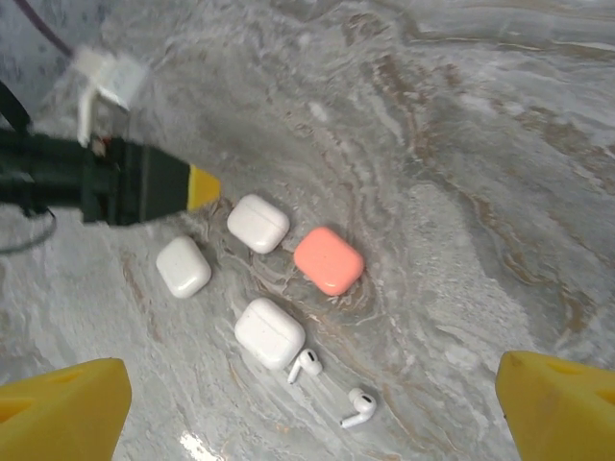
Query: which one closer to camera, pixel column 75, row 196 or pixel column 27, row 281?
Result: pixel column 75, row 196
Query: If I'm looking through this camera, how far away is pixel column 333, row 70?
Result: ~41.5 centimeters
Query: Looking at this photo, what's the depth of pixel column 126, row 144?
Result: ~27.3 centimeters
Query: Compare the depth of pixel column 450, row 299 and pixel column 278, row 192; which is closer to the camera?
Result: pixel column 450, row 299
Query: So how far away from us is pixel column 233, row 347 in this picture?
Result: ~33.5 centimeters
